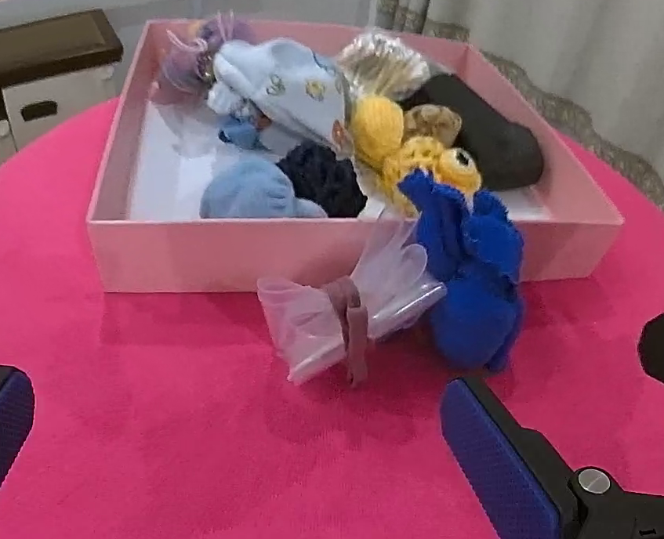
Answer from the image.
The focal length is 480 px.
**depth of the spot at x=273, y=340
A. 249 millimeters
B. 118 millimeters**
A

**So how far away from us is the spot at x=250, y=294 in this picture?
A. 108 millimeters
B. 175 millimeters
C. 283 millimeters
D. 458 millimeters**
C

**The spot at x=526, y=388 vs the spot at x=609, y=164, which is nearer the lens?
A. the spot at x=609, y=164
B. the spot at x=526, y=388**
B

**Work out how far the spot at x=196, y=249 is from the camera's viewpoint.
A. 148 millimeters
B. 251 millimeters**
B

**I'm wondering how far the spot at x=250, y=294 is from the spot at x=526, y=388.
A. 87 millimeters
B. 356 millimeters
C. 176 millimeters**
C

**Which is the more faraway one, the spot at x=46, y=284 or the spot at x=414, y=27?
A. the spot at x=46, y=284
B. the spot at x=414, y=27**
B

